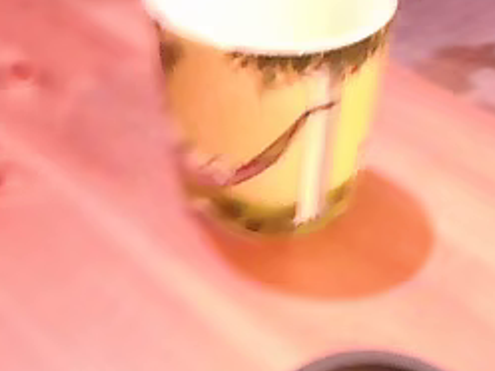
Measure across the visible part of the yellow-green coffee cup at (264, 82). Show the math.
Physical span ≈ 7.3 cm
Opposite edges: (162, 61), (373, 106)
Span in pixels = √((373 - 162)² + (106 - 61)²) = 216 px
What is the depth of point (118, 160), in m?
0.364
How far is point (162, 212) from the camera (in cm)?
34.2
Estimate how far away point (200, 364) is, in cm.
28.9
